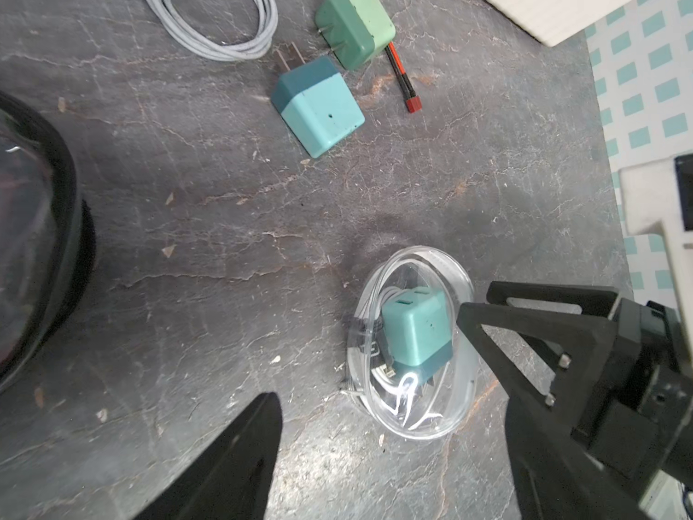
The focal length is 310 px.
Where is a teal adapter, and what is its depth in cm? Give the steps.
Position in the image: (313, 100)
Edges: (287, 124), (345, 83)
Size in pixels = sqrt((345 - 287)^2 + (124 - 83)^2) = 71 px
Real size ≈ 4.4 cm
Distance from the camera = focal length * real size / size in pixels = 310 * 4.4 / 71 = 19.2 cm
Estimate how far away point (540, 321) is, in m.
0.159
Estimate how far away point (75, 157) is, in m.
0.137
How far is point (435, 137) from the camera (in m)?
0.285
